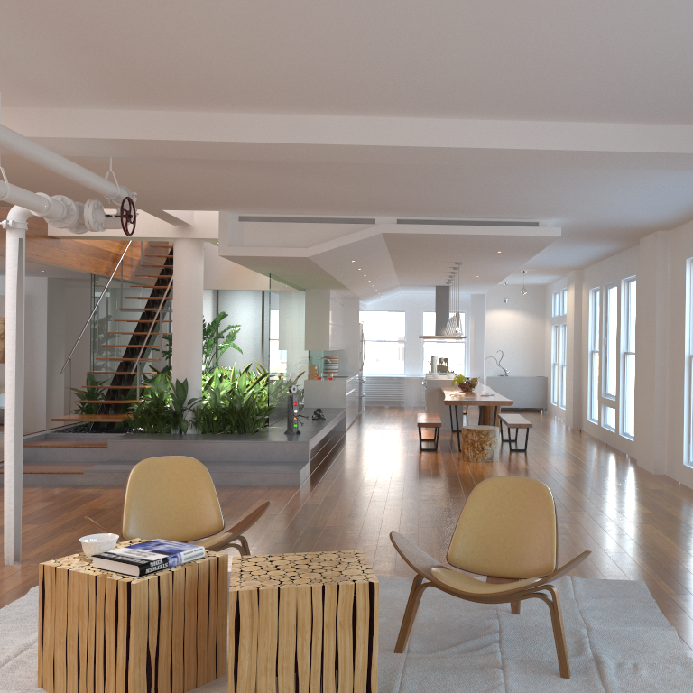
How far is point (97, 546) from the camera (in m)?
3.291
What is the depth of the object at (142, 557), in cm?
326.0
